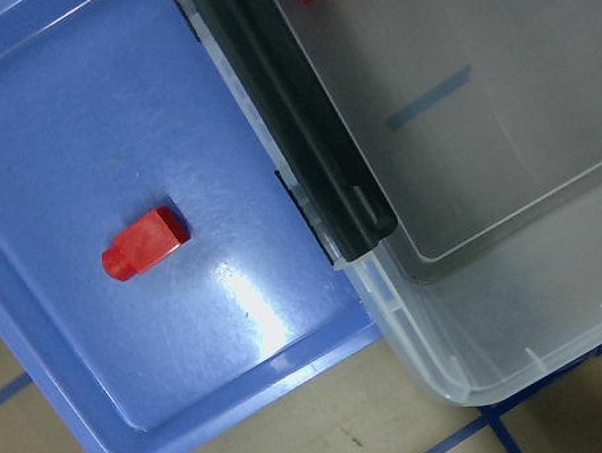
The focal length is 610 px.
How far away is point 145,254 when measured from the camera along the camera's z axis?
1.428 feet

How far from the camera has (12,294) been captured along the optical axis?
45.9 cm

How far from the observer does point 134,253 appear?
43.5cm

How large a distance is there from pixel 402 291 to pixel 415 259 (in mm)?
160

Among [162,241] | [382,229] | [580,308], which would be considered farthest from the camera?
[162,241]

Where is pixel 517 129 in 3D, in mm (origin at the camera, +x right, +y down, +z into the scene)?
(161, -72, 450)

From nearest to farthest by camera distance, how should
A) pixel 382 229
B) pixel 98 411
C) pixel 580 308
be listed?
pixel 382 229 < pixel 580 308 < pixel 98 411

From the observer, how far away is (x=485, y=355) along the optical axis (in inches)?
12.72

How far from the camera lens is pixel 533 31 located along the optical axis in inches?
17.38

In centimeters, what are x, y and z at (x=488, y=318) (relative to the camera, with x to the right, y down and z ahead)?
(11.3, 5.5, 36.2)

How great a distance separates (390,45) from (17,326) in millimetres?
334

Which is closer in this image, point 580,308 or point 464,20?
point 580,308

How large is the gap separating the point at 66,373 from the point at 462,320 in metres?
0.29

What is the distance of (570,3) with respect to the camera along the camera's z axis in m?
0.44

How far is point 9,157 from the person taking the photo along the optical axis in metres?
0.46

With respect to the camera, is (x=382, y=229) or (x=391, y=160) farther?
(x=391, y=160)

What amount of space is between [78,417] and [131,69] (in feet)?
0.84

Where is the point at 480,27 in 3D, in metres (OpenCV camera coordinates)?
(0.130, -0.143, 0.442)

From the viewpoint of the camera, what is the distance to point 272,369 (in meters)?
0.46

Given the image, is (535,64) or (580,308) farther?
(535,64)

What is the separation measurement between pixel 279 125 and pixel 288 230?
0.19m

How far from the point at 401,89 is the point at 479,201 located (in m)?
0.10

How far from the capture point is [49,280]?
1.542ft
